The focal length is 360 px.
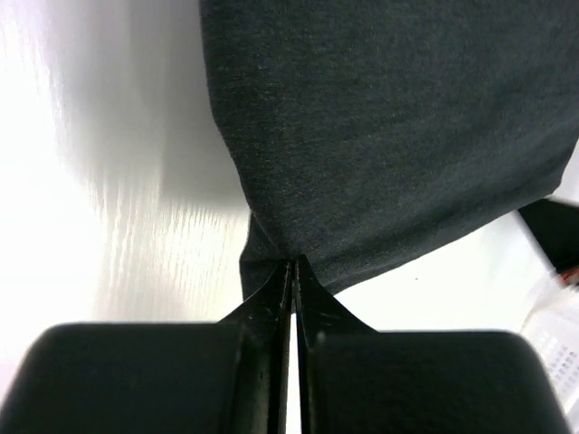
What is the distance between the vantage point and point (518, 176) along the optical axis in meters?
0.304

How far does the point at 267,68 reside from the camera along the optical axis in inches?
6.32

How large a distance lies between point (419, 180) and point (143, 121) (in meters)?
0.174

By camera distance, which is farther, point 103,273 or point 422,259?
point 422,259

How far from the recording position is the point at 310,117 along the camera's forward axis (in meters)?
0.179

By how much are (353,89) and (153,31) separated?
0.328 feet

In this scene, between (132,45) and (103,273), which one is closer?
(132,45)

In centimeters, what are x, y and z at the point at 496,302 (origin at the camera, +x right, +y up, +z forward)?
(27.3, -10.9, 46.9)

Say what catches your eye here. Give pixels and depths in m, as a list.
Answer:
- dark fabric (389, 136): 0.211 m

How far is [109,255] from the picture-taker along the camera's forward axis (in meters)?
0.182

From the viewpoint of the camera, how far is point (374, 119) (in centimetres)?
20.1

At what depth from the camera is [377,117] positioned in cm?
20.1

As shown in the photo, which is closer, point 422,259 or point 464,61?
point 464,61

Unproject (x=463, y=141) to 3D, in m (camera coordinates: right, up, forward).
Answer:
(0.121, 0.057, 0.247)

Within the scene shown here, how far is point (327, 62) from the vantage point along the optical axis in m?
0.173

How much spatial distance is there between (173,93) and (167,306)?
0.124 metres

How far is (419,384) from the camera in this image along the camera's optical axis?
0.096 feet

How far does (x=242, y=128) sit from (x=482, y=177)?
0.206 metres
